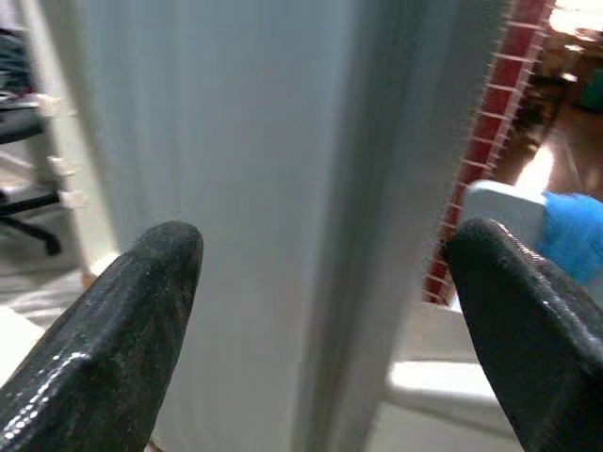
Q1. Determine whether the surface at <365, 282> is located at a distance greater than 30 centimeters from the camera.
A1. nope

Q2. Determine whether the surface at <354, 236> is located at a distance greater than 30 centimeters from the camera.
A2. nope

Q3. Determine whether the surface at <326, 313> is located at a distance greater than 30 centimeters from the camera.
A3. nope

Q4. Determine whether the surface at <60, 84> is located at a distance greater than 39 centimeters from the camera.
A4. yep

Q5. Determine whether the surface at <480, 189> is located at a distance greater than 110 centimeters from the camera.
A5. nope

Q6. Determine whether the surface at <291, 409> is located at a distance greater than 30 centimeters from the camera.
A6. nope

